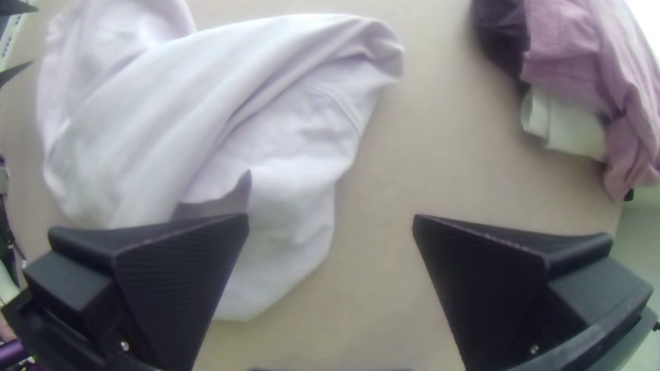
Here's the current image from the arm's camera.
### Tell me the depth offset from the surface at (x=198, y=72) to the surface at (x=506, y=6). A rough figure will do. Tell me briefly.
The extra depth of the surface at (x=506, y=6) over the surface at (x=198, y=72) is 3 cm.

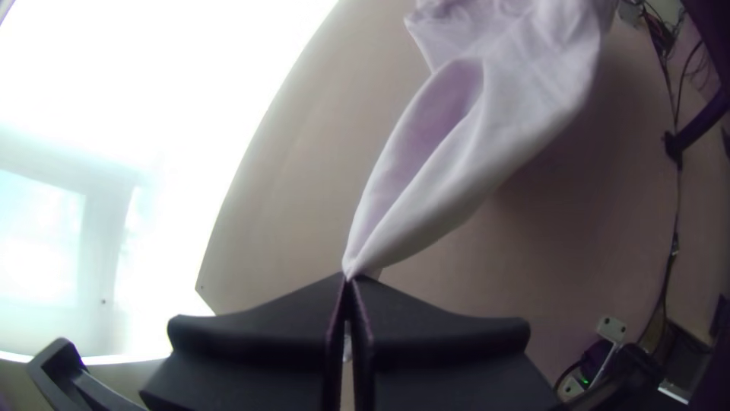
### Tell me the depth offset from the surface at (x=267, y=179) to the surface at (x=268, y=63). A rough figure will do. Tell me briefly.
The extra depth of the surface at (x=268, y=63) over the surface at (x=267, y=179) is 11 cm.

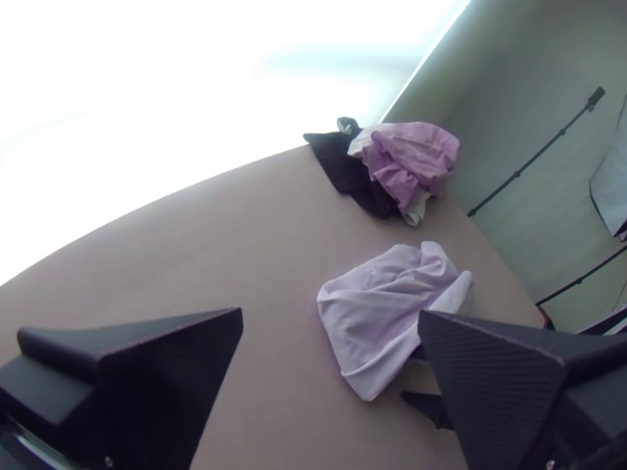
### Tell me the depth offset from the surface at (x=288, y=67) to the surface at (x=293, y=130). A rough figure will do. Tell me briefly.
The extra depth of the surface at (x=293, y=130) over the surface at (x=288, y=67) is 20 cm.

